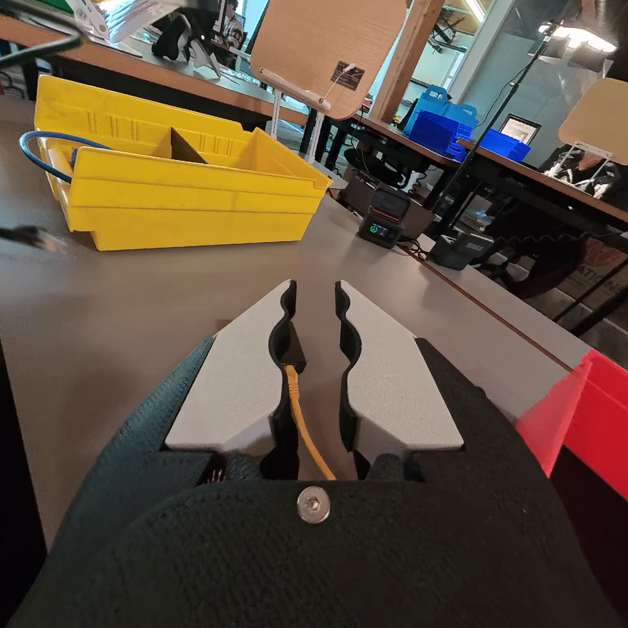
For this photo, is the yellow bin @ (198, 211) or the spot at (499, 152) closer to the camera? the yellow bin @ (198, 211)
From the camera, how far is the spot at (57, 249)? 27.2 cm
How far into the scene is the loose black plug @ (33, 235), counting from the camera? 27.5 cm
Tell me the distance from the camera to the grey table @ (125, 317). 24.3 cm
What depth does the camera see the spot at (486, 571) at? 4.3 cm
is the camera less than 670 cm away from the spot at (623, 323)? yep
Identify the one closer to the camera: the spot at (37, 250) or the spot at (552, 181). the spot at (37, 250)
